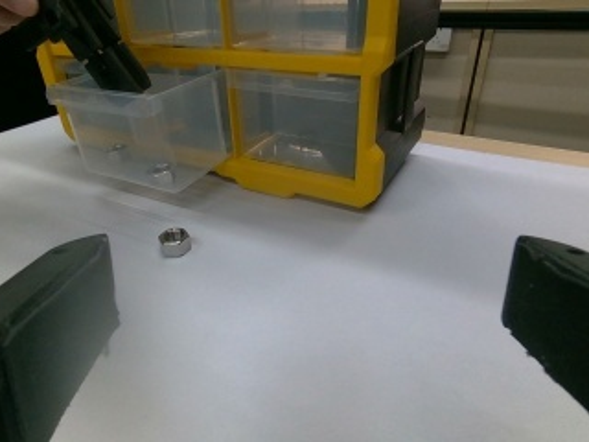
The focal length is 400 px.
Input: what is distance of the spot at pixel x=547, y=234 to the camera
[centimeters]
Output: 29.7 centimeters
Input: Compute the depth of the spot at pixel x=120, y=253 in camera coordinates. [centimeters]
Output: 28.6 centimeters
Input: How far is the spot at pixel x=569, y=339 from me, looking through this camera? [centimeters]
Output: 7.9 centimeters
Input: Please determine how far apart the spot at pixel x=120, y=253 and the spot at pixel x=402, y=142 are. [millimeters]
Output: 248 millimeters
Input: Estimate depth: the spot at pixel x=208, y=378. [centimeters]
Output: 19.6 centimeters
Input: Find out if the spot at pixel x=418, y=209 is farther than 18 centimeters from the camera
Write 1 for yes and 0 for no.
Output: 1
